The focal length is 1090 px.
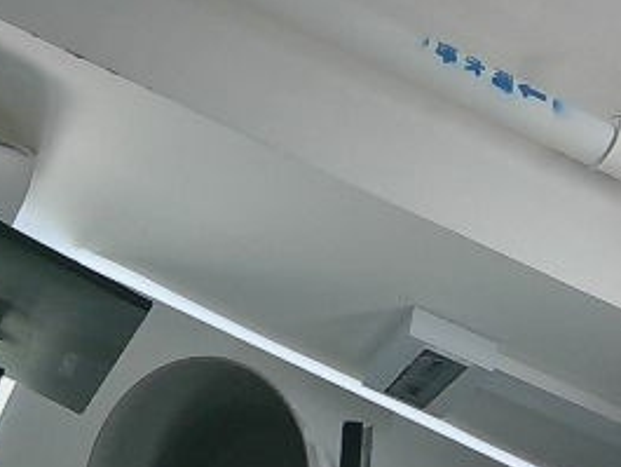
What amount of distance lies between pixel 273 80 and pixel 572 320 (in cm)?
92.2

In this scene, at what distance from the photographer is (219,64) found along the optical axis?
2.528 m

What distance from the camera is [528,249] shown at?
8.493ft

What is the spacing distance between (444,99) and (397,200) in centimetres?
34.6

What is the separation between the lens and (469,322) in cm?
277.4

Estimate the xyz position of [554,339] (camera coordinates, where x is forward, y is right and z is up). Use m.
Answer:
(2.746, 0.600, -0.261)

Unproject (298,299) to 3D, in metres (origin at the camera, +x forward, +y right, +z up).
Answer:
(2.860, -0.032, -0.172)

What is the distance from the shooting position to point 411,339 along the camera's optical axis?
273.5cm

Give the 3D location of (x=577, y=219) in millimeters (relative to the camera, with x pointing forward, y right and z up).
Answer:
(2690, 642, 34)

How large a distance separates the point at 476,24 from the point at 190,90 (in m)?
0.875

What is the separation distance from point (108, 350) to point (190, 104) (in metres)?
1.318

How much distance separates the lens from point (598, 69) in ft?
9.810

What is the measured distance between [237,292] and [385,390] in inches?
18.54

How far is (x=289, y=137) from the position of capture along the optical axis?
2497 mm

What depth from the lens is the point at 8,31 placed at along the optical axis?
2.374m

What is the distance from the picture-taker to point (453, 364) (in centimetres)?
277.3

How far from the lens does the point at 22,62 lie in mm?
2432
